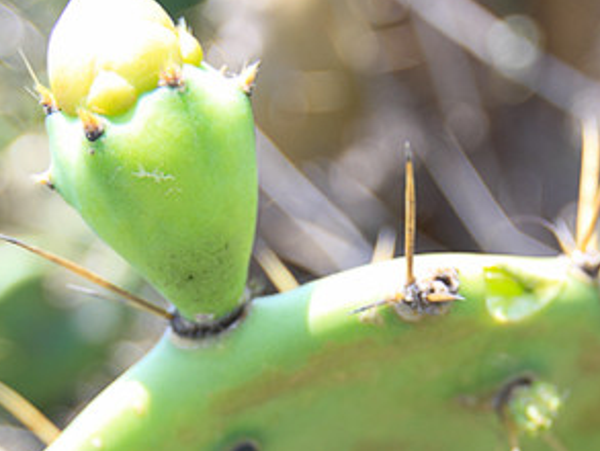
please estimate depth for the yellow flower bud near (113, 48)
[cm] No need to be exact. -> approx. 28 cm
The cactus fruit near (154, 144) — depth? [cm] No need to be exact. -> approx. 28 cm
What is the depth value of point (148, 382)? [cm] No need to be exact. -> approx. 31 cm
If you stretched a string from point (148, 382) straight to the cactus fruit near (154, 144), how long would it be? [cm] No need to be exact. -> approx. 5 cm
